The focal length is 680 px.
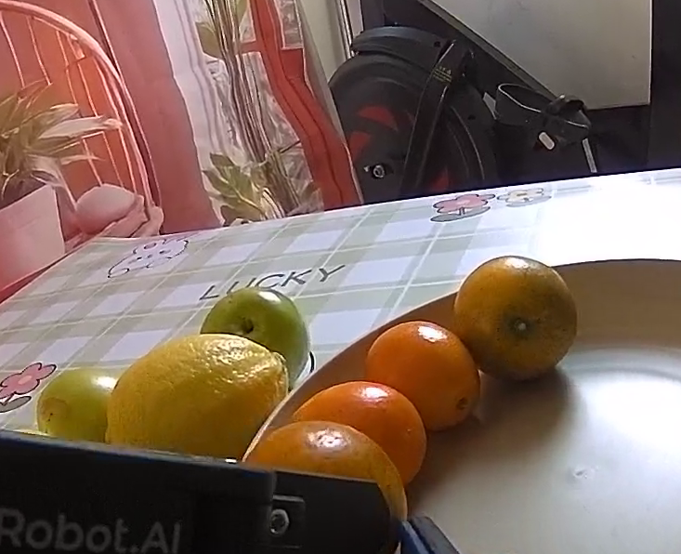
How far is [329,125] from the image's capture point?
4.104 ft

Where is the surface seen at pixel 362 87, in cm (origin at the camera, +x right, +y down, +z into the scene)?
(4.3, -35.7, 127.8)

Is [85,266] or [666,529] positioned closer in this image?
[666,529]

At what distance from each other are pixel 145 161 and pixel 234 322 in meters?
0.62

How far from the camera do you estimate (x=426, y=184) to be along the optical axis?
4.189 ft

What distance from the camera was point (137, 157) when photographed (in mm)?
813

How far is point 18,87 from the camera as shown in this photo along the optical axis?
706 millimetres

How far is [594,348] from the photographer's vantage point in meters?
0.24

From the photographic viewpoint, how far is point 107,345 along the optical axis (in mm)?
384

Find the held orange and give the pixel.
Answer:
(327,459)

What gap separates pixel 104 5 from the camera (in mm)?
785

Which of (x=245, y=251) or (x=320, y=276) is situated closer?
(x=320, y=276)

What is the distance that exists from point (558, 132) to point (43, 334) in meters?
0.68

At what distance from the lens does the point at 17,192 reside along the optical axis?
2.307 ft

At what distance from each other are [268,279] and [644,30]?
104.4 cm

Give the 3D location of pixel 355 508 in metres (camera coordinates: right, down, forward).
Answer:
(0.003, 0.040, 0.116)

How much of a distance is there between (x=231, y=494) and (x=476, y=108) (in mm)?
1140

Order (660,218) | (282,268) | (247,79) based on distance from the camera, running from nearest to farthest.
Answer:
(660,218) → (282,268) → (247,79)
